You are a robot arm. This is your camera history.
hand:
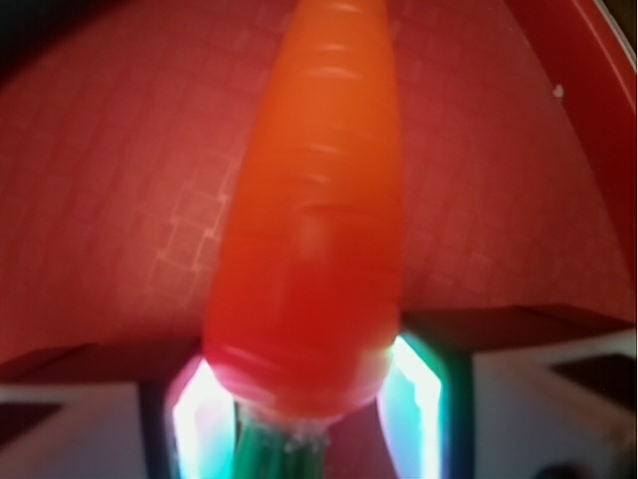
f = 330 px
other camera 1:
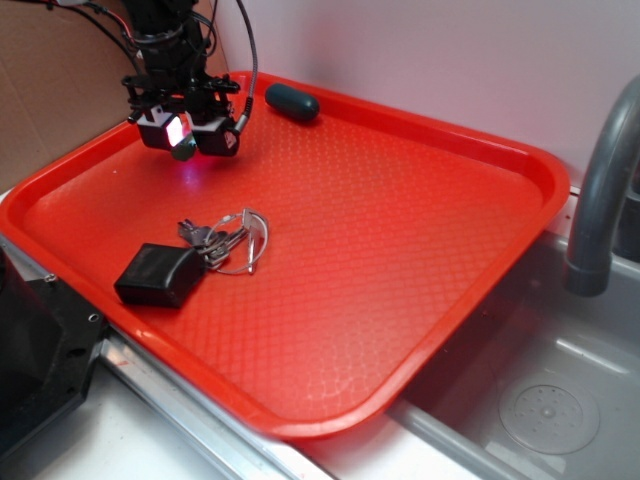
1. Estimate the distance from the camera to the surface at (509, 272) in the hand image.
8.6 centimetres.
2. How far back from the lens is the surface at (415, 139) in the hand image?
8.5 centimetres.
